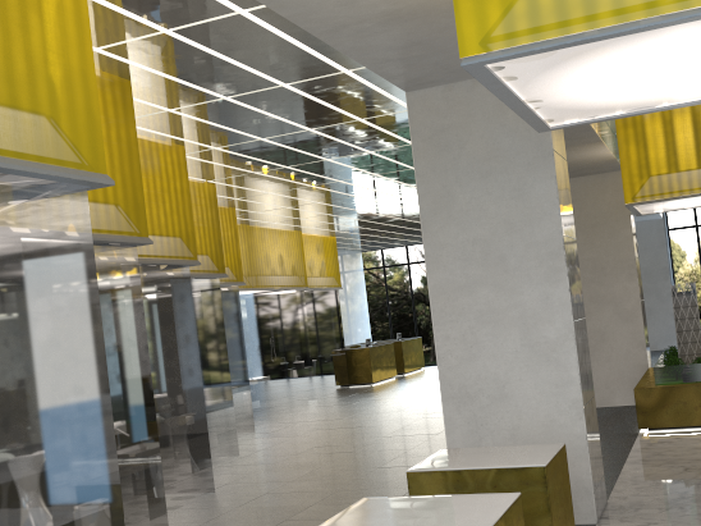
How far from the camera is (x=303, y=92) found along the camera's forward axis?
15911 mm

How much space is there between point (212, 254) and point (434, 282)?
9.99 meters

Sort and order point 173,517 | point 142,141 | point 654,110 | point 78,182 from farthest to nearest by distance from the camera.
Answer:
point 142,141, point 173,517, point 654,110, point 78,182

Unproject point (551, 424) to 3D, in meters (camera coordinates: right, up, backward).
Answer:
(2.30, -1.91, -13.42)

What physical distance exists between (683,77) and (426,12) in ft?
8.56

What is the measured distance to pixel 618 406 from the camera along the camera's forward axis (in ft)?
87.4

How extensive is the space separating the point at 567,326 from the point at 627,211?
13.9 metres

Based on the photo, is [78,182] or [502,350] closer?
[78,182]

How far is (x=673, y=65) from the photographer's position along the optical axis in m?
8.15

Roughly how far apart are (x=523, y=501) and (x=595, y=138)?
11.5 metres

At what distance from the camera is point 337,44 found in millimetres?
11043

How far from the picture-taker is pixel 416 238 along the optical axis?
164 feet

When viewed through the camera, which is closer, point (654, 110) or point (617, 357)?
point (654, 110)

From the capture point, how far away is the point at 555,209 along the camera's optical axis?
44.1 feet

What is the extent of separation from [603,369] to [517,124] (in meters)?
14.3

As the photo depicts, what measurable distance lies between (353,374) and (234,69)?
3072 cm

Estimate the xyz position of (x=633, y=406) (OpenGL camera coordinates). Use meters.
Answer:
(6.26, -3.29, -26.31)

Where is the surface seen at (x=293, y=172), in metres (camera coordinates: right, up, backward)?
(-1.24, 1.92, -23.53)

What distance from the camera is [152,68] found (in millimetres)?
12992

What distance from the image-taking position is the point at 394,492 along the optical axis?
1671 centimetres

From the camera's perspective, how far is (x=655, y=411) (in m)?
21.1

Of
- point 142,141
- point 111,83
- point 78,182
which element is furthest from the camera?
point 142,141

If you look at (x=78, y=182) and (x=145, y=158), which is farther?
(x=145, y=158)
